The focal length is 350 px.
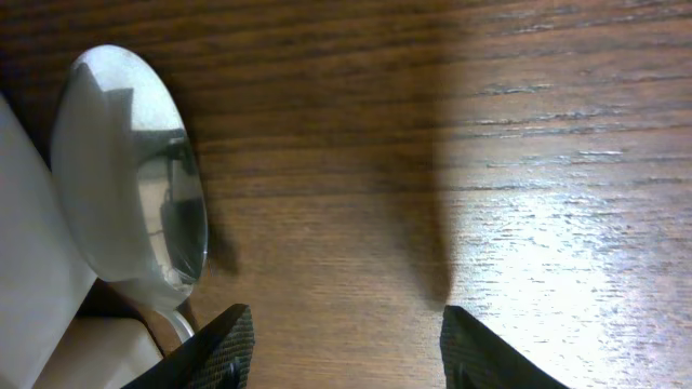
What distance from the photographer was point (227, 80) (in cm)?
7.5

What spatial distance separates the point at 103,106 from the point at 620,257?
12.4cm

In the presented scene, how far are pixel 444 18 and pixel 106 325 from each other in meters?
0.137

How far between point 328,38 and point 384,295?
7.0cm

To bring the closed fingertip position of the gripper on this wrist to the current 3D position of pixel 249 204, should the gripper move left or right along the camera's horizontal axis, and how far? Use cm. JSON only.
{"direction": "left", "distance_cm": 2.4}

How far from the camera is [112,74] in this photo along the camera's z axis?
7.4 centimetres

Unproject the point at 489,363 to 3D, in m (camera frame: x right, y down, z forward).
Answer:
(0.027, 0.031, 0.064)

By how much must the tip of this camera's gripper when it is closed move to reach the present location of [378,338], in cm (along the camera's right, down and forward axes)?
(1.2, 1.1, 1.6)

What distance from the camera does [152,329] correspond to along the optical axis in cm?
12.6

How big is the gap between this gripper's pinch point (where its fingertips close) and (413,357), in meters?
0.035

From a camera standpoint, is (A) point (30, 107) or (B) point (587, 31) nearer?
(B) point (587, 31)

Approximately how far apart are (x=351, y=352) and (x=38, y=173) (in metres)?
0.103

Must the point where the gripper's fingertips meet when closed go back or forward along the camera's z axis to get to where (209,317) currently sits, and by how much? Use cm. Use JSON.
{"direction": "forward", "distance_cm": 2.4}

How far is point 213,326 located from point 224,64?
0.186 ft

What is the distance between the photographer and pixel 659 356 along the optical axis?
9.8 cm

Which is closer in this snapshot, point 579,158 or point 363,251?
point 579,158

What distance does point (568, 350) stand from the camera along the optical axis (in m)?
0.102

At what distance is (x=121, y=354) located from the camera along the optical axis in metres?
0.112

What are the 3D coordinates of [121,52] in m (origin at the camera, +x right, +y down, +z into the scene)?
(-0.047, -0.030, 0.074)

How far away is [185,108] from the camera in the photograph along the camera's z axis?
0.080 m

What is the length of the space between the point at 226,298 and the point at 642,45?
0.119 metres

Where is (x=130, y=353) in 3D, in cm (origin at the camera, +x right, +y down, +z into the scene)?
(-7.0, 5.3, 11.5)

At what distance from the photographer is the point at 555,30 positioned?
6.1cm

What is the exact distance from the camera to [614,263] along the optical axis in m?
0.084
